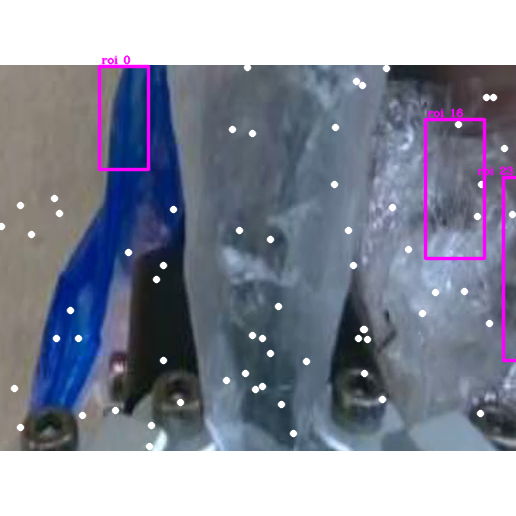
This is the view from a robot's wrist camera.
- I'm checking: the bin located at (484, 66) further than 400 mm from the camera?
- Nope.
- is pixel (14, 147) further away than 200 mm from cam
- Yep.
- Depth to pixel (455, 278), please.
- 210 mm.
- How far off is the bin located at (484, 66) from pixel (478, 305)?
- 57 mm.
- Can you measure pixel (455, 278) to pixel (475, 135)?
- 37 mm.
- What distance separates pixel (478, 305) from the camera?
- 211 mm.
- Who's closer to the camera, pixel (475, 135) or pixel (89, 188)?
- Pixel (475, 135).
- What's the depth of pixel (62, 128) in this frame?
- 438 mm.
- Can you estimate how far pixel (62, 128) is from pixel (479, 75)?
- 304 mm.
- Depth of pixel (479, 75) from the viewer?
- 218 mm.
